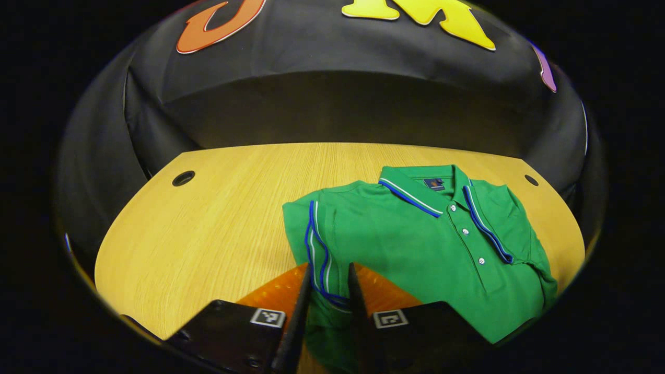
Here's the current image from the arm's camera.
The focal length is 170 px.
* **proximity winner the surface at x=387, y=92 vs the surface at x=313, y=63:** surface at x=313, y=63
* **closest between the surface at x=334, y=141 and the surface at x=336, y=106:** surface at x=336, y=106
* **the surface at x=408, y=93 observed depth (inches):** 9.6
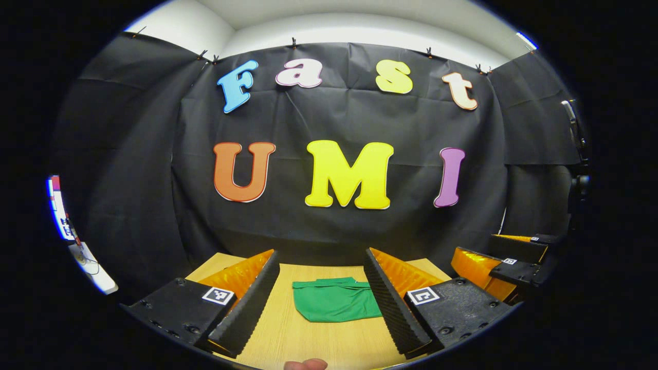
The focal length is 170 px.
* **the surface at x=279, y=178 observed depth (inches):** 23.2
